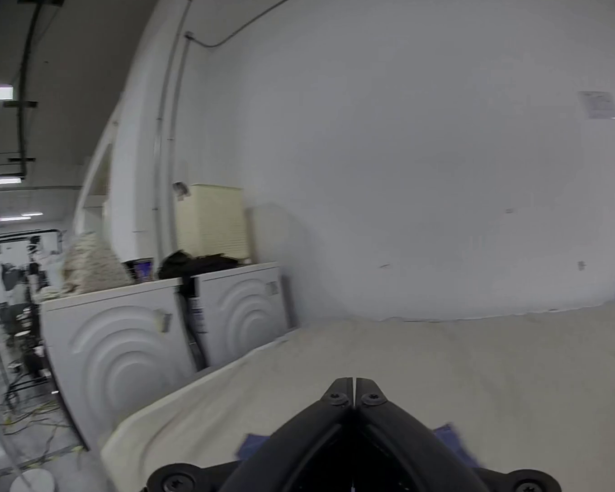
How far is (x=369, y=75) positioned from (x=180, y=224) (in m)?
1.384

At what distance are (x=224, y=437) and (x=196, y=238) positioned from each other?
111.6 centimetres

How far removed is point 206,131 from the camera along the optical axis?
6.854 feet

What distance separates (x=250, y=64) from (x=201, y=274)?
1.759m

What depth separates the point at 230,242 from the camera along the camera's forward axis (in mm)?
1523

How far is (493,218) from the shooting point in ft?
3.085

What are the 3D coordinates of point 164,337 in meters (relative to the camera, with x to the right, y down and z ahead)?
(-0.549, 0.323, 0.844)

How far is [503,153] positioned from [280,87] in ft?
4.802

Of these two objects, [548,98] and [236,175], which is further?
[236,175]

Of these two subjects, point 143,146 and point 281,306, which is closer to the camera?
point 281,306

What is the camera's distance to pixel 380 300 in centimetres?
126.9

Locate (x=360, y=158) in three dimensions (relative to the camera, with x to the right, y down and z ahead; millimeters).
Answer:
(268, -466, 1303)

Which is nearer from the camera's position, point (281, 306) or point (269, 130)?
point (281, 306)

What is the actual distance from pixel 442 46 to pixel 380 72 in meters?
0.388

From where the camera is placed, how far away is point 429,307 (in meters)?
1.119

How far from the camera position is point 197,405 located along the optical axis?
1.849 ft

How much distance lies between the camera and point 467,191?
1.006 m

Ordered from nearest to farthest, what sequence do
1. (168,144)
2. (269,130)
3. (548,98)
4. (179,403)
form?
(179,403) < (548,98) < (269,130) < (168,144)

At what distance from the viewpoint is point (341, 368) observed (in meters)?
0.696

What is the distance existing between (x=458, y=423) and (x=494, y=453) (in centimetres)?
10.4

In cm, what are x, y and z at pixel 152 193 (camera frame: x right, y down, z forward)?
(-117.4, -40.4, 172.6)

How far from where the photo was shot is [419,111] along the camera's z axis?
1109mm

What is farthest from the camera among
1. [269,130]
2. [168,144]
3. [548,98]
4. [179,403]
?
[168,144]
